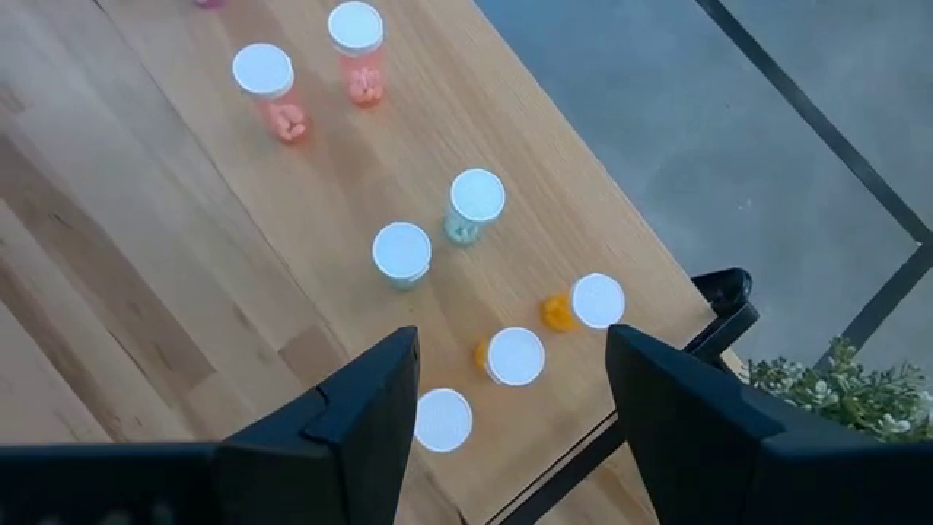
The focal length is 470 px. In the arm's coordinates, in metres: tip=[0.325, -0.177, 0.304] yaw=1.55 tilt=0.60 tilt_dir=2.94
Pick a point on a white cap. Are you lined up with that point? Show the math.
White cap: at (445, 414)
Where the gripper would land if it went straight down: (458, 361)
Error right in the picture ≈ -0.010 m
Error up in the picture ≈ -0.024 m
Picture right, in the arm's axes = (cos(yaw), sin(yaw)) = (cos(1.55), sin(1.55)) = (0.021, 1.000)
Picture up, in the arm's axes = (-sin(yaw), cos(yaw)) = (-1.000, 0.021)
Move = error right * picture right + error up * picture up = -0.010 * (0.021, 1.000) + (-0.024) * (-1.000, 0.021) = (0.024, -0.011) m
Goal = tip + move = (0.325, -0.177) + (0.024, -0.011) = (0.349, -0.188) m
Length of the move = sqrt(0.024^2 + (-0.011)^2) = 0.026 m
Lined up (within 0.02 m)? 0.026 >= 0.02, so no
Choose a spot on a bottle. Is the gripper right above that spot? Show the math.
Bottle: at (264, 73)
Where the gripper would land if it went straight down: (458, 361)
Error right in the picture ≈ -0.099 m
Error up in the picture ≈ 0.129 m
Picture right, in the arm's axes = (cos(yaw), sin(yaw)) = (cos(1.55), sin(1.55)) = (0.021, 1.000)
Picture up, in the arm's axes = (-sin(yaw), cos(yaw)) = (-1.000, 0.021)
Move = error right * picture right + error up * picture up = -0.099 * (0.021, 1.000) + 0.129 * (-1.000, 0.021) = (-0.131, -0.096) m
Goal = tip + move = (0.325, -0.177) + (-0.131, -0.096) = (0.194, -0.273) m
Length of the move = sqrt((-0.131)^2 + (-0.096)^2) = 0.162 m
Lined up (within 0.02 m)? 0.162 >= 0.02, so no
